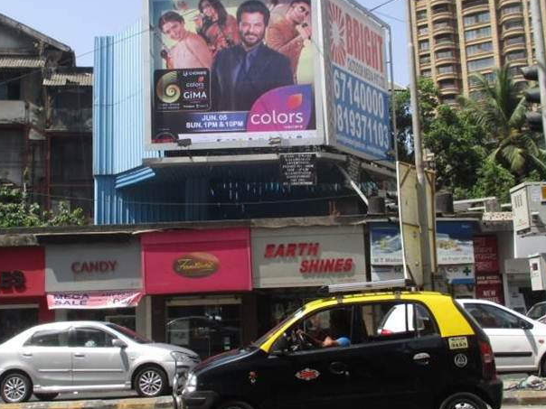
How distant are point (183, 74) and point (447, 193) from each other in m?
8.76

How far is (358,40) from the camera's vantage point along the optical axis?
26480 millimetres

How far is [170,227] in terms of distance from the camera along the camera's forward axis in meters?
21.5

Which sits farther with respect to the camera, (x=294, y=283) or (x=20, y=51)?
(x=20, y=51)

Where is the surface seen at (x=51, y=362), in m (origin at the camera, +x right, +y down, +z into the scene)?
(-4.44, 3.16, 15.03)

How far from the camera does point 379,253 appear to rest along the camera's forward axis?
21.8 m

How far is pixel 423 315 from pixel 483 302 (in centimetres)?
683

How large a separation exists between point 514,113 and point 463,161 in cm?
529

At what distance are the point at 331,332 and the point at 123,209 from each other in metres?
17.7

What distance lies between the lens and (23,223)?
2765 centimetres

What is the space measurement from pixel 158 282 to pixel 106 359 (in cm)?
639

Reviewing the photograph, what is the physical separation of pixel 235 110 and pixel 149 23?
153 inches

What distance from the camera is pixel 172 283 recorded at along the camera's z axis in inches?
839

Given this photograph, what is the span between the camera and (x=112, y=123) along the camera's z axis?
25844 mm

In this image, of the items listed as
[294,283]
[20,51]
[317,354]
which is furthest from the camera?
[20,51]

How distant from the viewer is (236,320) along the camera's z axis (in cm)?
2189

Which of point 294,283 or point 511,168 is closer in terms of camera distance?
point 294,283

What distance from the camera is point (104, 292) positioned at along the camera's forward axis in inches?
851

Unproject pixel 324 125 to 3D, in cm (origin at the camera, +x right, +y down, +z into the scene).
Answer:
(155, -240, 2324)

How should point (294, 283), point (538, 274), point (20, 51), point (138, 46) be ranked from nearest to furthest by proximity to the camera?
point (538, 274) < point (294, 283) < point (138, 46) < point (20, 51)

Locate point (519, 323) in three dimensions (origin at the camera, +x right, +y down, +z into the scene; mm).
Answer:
(4869, 2361, 15354)

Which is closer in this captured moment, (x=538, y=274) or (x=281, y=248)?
(x=538, y=274)

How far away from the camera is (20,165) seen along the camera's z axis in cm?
3013
